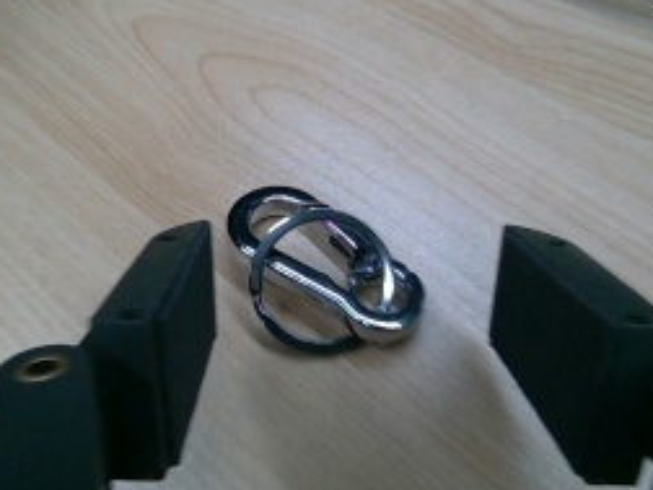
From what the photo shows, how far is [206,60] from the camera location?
162mm

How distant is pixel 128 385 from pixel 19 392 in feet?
0.041

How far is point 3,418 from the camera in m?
0.056

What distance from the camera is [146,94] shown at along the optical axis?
0.157 meters

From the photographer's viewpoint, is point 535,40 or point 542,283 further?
point 535,40

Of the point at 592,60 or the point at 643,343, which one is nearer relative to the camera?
the point at 643,343

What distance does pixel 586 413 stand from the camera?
0.073 metres

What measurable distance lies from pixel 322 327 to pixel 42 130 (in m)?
0.098

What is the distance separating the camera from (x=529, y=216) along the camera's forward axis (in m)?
0.130

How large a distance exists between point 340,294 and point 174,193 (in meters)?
0.053

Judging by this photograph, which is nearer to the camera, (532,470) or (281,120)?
(532,470)

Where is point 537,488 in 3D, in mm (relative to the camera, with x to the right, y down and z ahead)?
(38, 44, 102)

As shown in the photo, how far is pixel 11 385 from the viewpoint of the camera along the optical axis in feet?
0.200

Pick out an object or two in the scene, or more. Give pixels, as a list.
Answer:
- keyring [322,270]

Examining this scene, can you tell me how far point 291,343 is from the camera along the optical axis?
11.5 centimetres

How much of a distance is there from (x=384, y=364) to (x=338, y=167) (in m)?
0.051

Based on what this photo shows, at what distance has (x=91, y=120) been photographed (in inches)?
6.06

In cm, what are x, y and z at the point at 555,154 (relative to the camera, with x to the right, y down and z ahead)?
(5.5, -2.2, 13.8)
